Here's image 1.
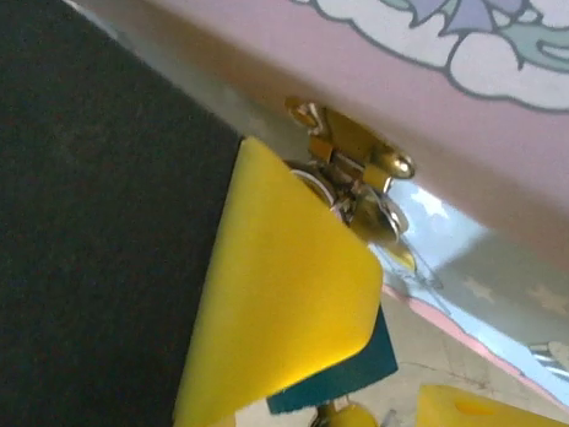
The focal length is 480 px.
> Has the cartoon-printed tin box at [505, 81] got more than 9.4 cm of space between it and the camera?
nope
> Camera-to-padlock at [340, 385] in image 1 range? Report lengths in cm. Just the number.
8.4
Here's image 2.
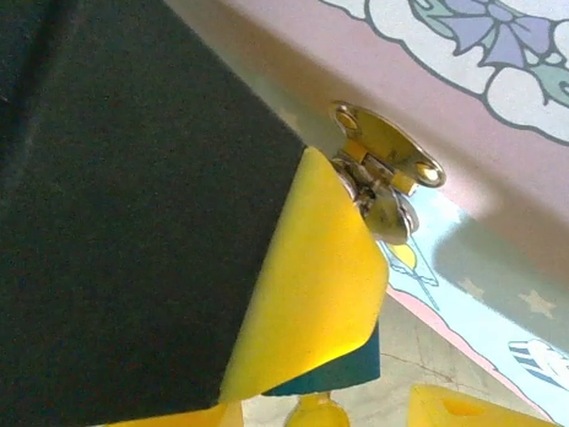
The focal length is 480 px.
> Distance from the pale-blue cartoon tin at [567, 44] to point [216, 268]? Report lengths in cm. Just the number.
7.0
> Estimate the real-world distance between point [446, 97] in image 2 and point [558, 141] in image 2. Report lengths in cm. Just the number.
1.9
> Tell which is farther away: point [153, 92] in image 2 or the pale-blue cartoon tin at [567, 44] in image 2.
pale-blue cartoon tin at [567, 44] in image 2
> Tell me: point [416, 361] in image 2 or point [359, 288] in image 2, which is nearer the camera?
point [359, 288] in image 2
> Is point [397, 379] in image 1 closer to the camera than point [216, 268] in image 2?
nope
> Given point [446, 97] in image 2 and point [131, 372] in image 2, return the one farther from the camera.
point [446, 97] in image 2
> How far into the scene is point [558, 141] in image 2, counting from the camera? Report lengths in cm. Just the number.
7.4
